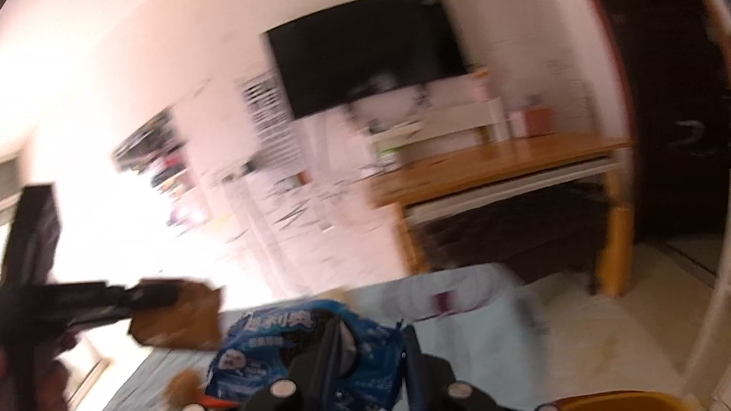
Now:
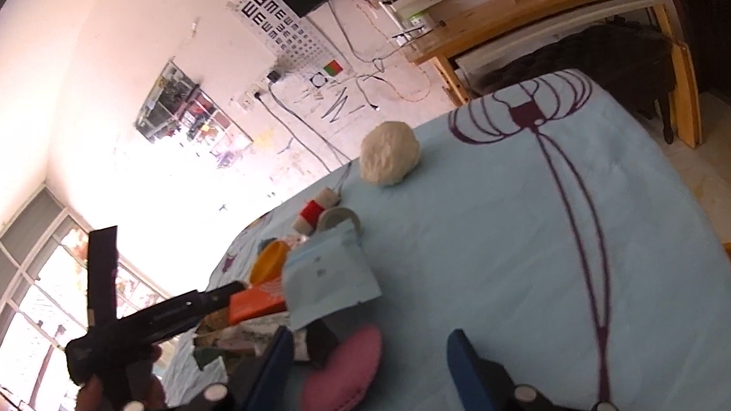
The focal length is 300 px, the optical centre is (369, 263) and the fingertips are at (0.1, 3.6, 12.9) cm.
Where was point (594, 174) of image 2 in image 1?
[477, 359]
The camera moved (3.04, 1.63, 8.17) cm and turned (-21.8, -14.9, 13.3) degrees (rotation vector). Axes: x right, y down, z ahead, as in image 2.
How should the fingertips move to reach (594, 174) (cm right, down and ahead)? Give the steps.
In image 1: (477, 359)
Lens distortion: too large to triangulate
Depth ≈ 12.3 cm
Right of the camera ≈ 12.2 cm
Down from the camera ≈ -4.8 cm
From the fingertips = (right, down, depth) - fingertips = (12.2, -4.8, 12.3) - (0.1, 3.6, 12.9) = (12.1, -8.4, -0.6) cm
If I closed now, would that point be between the fingertips? no
